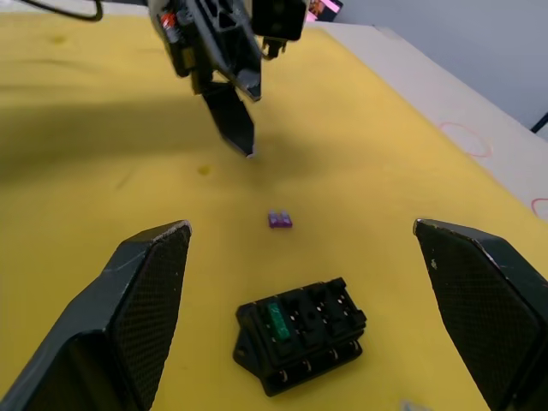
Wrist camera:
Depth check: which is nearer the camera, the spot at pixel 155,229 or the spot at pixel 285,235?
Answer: spot at pixel 155,229
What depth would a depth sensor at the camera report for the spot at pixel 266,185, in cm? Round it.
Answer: 29
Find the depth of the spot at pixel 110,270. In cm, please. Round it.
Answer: 7
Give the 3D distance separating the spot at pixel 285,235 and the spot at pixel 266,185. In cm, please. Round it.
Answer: 5
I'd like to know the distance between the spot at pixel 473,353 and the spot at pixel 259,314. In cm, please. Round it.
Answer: 12
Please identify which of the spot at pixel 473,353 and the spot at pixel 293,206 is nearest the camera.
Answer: spot at pixel 473,353
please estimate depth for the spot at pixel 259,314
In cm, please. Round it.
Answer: 18
